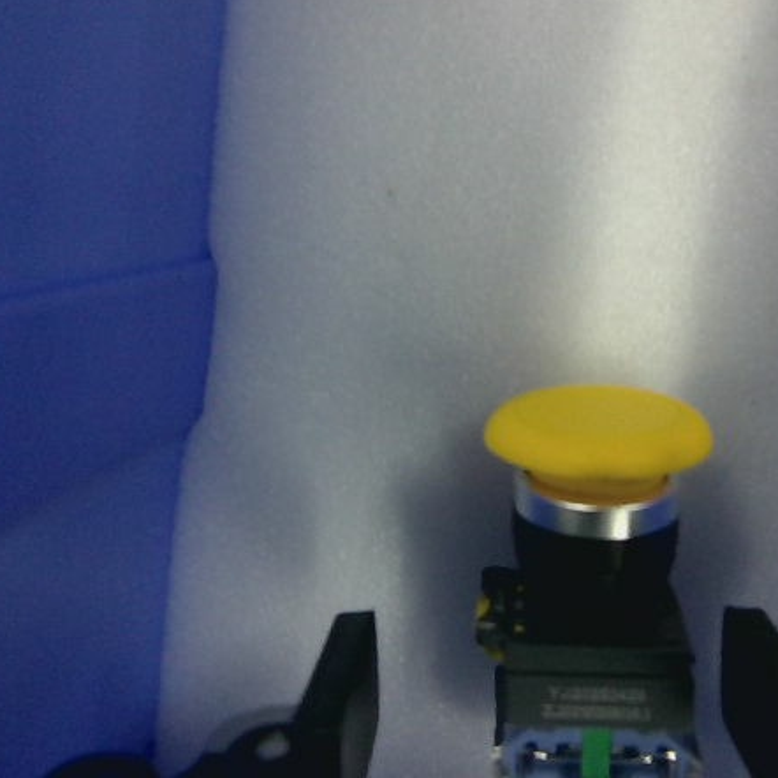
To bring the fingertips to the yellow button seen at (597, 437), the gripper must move 0.9 centimeters right, 4.3 centimeters up and 0.1 centimeters forward.
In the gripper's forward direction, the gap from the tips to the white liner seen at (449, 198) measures 1.2 centimeters.
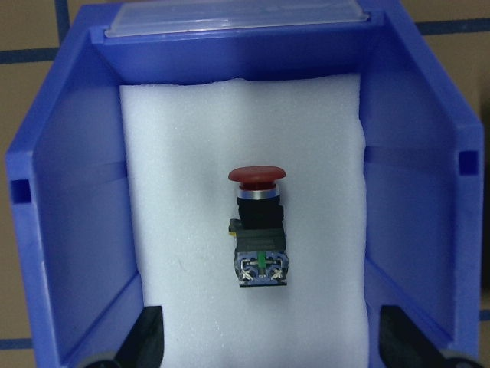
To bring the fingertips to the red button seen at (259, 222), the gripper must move 0.4 centimeters left, 2.5 centimeters up and 7.7 centimeters forward.
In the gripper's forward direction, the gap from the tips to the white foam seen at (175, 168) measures 10.3 centimeters.
